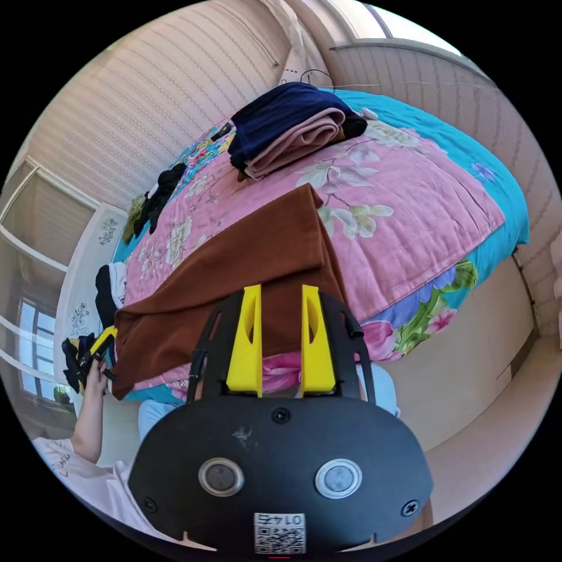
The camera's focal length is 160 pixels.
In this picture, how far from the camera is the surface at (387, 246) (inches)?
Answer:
6.9
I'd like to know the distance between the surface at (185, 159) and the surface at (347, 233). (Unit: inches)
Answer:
52.8
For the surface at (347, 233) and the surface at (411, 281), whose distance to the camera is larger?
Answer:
surface at (347, 233)
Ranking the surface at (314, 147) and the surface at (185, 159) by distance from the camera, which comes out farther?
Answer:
surface at (185, 159)
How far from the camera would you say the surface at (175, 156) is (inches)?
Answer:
42.1
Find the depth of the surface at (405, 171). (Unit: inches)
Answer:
7.3
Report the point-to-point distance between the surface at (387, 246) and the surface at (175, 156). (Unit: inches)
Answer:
73.7
